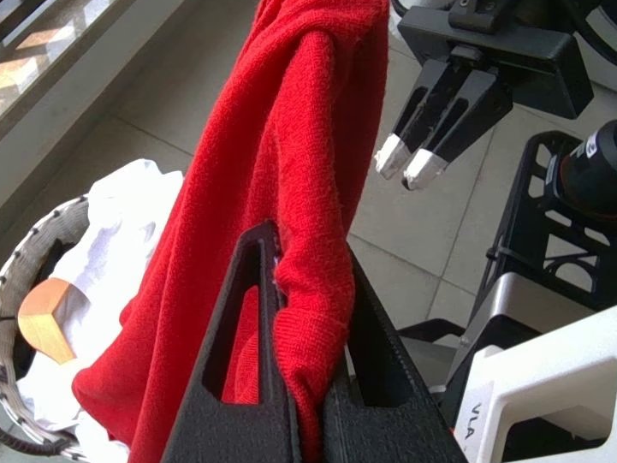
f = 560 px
- point <2, 224> or point <534, 287> farther away: Point <2, 224>.
- extra depth of point <134, 60> over point <37, 100>: 13.1 in.
- more distant: point <95, 455> or point <452, 334>: Point <452, 334>.
- viewer distance to point <168, 94>: 52.6 in.
